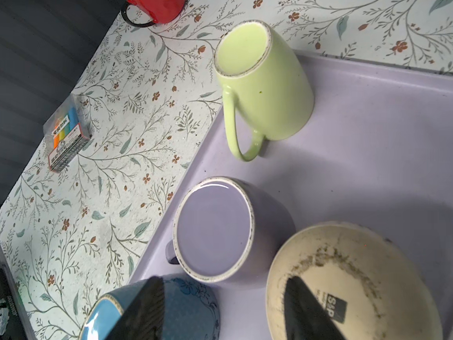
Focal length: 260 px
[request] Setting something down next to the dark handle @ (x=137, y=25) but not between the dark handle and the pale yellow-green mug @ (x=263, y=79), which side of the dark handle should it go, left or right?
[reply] Left.
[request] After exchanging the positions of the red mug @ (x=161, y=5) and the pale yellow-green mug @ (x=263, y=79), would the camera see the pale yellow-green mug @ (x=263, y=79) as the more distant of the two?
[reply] Yes.
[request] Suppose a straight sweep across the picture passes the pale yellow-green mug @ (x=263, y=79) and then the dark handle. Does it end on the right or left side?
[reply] Left.
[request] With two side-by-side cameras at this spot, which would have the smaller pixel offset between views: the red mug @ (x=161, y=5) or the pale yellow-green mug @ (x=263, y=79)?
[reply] The red mug.
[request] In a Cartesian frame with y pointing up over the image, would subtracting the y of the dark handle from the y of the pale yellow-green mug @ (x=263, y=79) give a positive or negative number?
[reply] Negative.
